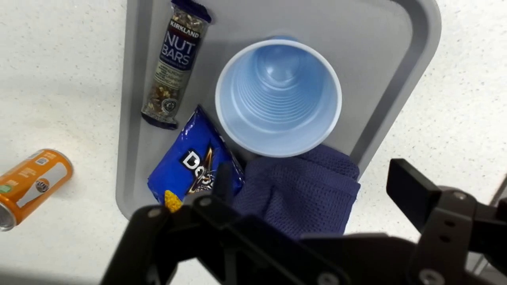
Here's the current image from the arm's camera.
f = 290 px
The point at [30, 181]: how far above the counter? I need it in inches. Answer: 2.5
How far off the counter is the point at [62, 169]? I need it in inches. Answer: 0.7
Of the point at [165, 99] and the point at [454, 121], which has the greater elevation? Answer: point at [165, 99]
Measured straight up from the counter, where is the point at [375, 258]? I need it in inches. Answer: 10.3
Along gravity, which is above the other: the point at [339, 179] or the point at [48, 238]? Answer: point at [339, 179]
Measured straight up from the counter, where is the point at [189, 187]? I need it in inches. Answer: 2.1
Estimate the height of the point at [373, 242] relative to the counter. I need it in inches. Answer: 10.0
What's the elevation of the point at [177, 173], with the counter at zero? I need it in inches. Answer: 1.8
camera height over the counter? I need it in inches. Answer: 12.7
